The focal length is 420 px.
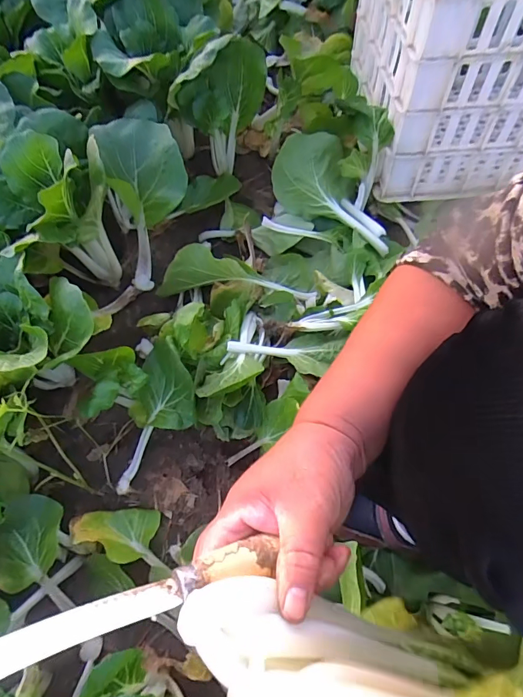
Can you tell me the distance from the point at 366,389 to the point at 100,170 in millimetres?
387

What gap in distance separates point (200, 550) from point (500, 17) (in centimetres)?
62.6

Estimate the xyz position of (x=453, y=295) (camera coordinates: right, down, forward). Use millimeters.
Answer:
(137, -38, 302)

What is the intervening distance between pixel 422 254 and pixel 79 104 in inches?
21.86

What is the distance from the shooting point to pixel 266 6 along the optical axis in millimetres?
966

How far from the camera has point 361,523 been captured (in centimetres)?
49.7

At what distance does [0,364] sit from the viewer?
1.349 ft

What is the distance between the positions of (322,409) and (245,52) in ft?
1.92

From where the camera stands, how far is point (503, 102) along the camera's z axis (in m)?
0.56

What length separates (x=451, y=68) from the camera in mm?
523

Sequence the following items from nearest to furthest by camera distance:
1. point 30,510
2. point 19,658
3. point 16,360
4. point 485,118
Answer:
1. point 19,658
2. point 16,360
3. point 30,510
4. point 485,118

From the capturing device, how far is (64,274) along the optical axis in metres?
0.63

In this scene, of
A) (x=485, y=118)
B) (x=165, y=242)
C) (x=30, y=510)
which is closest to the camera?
(x=30, y=510)

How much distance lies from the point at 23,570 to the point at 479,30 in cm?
81.6

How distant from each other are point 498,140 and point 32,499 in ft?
2.58

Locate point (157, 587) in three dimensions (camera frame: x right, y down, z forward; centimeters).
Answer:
(-5.2, 11.9, 21.1)

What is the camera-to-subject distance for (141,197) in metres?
0.60

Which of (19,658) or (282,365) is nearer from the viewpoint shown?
(19,658)

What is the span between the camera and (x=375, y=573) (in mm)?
503

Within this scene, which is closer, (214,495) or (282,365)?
(214,495)

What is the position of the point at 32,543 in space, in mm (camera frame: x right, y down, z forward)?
(-266, 227, 493)

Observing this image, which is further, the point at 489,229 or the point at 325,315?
the point at 325,315

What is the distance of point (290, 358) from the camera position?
591mm
